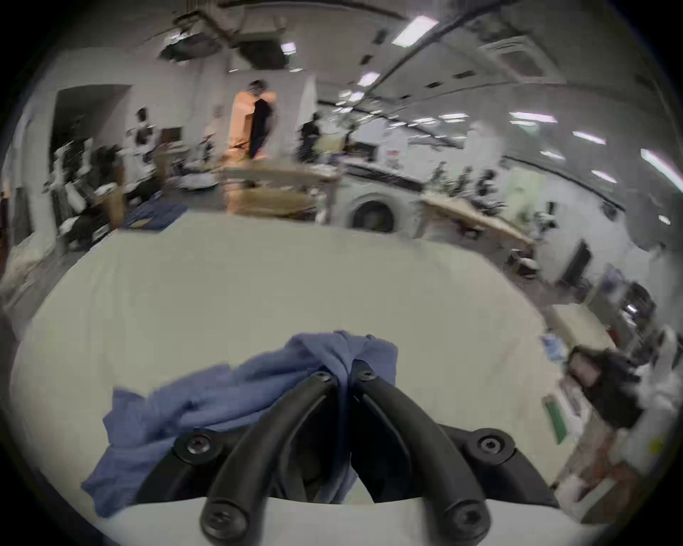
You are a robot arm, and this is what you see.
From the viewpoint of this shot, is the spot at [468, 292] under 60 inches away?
yes
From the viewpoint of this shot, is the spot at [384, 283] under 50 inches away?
yes
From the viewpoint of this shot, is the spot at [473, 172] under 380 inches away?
yes
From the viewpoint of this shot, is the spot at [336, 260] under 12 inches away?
no
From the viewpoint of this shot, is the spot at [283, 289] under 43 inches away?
yes
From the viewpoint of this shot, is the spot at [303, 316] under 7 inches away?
no
